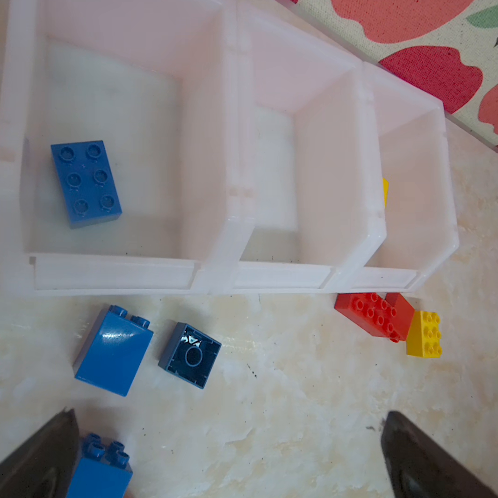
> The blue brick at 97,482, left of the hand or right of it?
left
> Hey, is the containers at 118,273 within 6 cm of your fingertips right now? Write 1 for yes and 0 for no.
0
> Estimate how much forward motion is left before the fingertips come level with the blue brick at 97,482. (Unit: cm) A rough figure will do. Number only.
4
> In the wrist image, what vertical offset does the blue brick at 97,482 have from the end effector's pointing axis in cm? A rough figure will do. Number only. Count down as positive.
+10
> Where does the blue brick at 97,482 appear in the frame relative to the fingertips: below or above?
below
